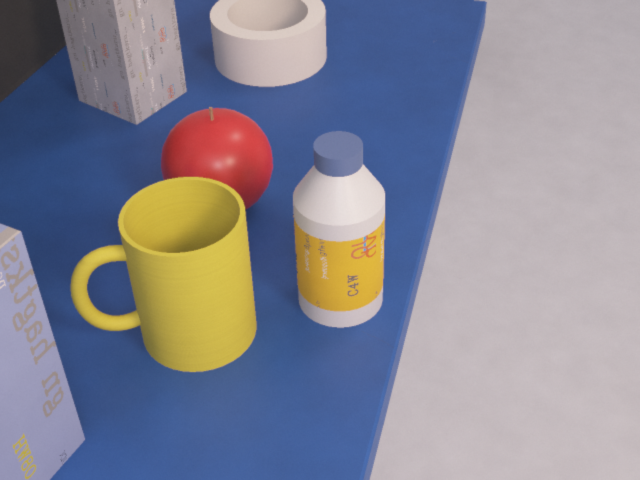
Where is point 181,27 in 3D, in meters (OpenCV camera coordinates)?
(-0.142, -0.218, 0.948)

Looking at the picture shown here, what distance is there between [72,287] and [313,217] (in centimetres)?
15.2

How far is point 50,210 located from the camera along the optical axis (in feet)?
2.373

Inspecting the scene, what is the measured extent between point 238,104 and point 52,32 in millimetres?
206

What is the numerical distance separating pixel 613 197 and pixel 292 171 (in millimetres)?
1472

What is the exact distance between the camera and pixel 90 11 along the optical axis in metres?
0.760

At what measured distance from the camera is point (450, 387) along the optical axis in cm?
165.8

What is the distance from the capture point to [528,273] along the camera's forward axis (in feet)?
6.167

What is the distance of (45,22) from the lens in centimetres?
86.6

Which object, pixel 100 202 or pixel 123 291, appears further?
pixel 100 202

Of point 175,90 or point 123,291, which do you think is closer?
point 123,291

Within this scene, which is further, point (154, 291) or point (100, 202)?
point (100, 202)

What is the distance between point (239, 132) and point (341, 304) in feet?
0.507

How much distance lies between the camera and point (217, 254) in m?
0.538

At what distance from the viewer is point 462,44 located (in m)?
0.906

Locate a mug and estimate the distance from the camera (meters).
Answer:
(185, 288), 0.545 meters

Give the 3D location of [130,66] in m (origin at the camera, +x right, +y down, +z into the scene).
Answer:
(-0.159, -0.146, 0.778)

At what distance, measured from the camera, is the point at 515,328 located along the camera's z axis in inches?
69.45
